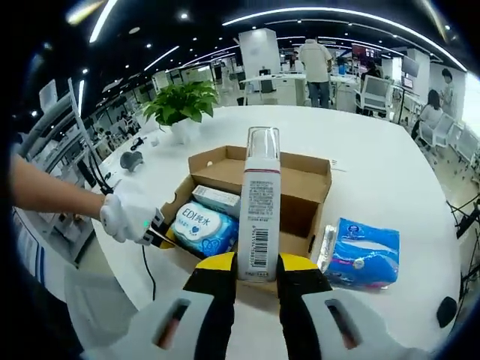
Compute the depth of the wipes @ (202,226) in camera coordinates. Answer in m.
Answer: 0.272 metres
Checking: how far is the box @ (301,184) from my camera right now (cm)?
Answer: 30.4 centimetres
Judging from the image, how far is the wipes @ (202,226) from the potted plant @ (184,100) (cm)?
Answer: 57.7 centimetres
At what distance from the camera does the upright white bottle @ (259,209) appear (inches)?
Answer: 4.0 inches
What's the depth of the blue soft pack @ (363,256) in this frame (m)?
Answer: 0.176 metres
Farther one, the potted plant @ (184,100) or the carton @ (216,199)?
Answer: The potted plant
